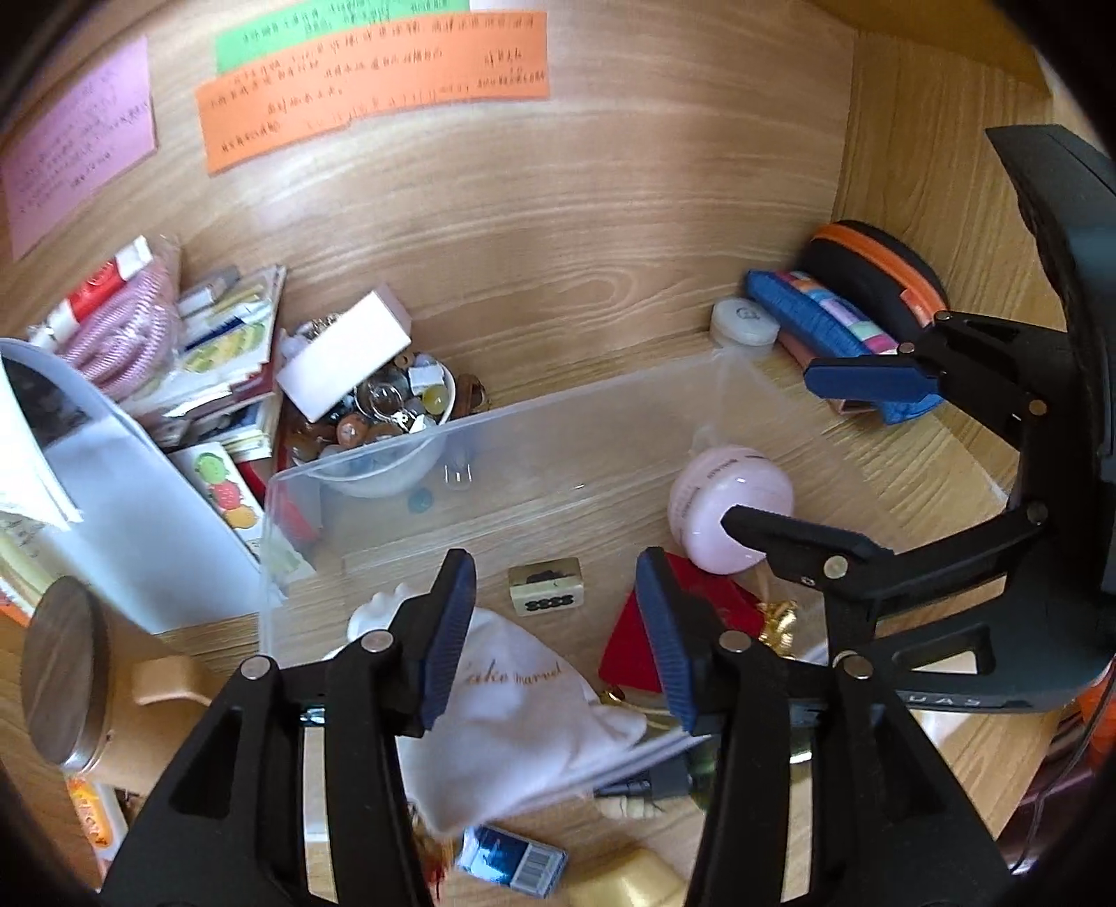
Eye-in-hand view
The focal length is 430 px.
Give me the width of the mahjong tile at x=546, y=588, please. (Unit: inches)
1.4 inches

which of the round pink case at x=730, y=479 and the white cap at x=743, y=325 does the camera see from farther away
the white cap

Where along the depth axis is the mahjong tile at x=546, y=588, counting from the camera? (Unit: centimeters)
18.8 centimeters

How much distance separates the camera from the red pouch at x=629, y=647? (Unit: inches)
7.1 inches

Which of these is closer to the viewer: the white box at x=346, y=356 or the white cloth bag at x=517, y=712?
the white cloth bag

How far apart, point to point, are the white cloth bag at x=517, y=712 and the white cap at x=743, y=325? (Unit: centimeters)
34.7 centimeters

